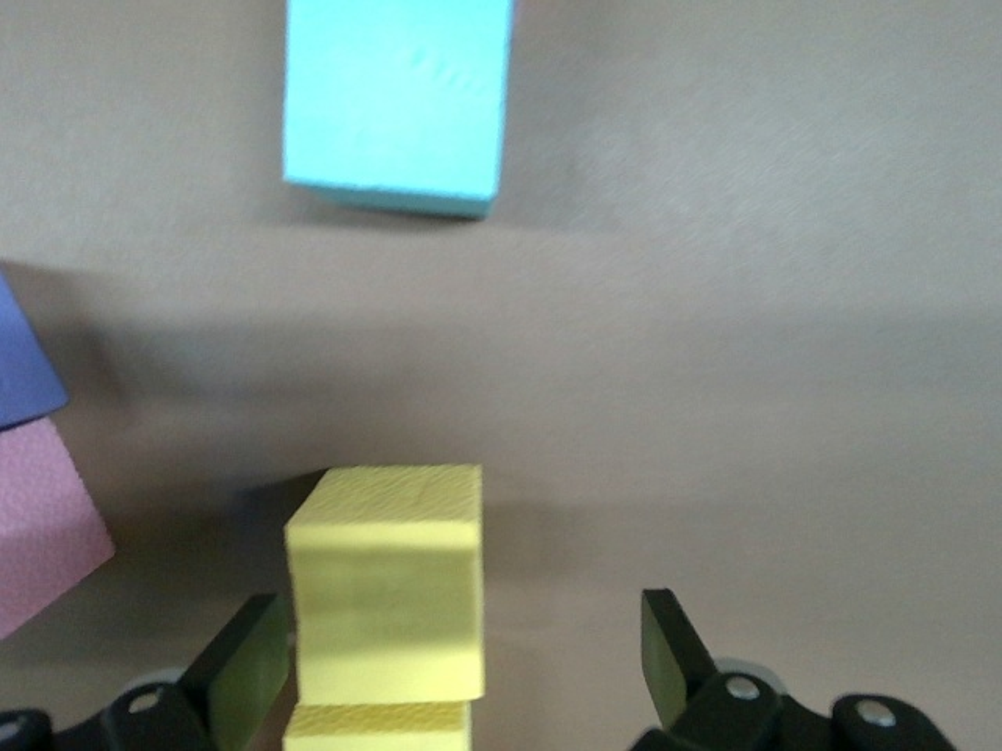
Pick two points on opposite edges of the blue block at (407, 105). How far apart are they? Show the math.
Real size ≈ 5.9 cm
Endpoints: (285, 102), (504, 109)
Size in pixels = √((504 - 285)² + (109 - 102)²) = 219 px
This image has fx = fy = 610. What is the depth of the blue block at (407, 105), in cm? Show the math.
Depth = focal length · real size / size in pixels = 610 · 5.9 / 219 = 16.4 cm
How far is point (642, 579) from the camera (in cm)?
25.5
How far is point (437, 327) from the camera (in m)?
0.23
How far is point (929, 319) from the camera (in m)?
0.24
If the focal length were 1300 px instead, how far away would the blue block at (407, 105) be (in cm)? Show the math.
Depth = focal length · real size / size in pixels = 1300 · 5.9 / 219 = 35.0 cm
